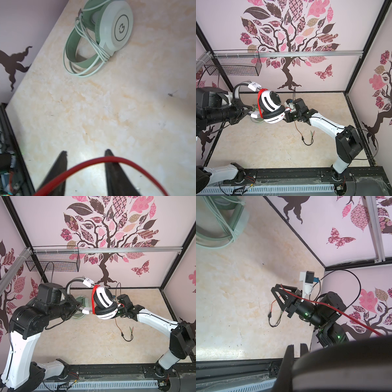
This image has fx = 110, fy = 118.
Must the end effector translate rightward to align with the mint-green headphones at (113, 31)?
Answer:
yes
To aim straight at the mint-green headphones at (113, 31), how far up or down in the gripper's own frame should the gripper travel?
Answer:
Should be 9.0 cm up.
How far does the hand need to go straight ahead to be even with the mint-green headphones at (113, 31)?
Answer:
21.3 cm or so.
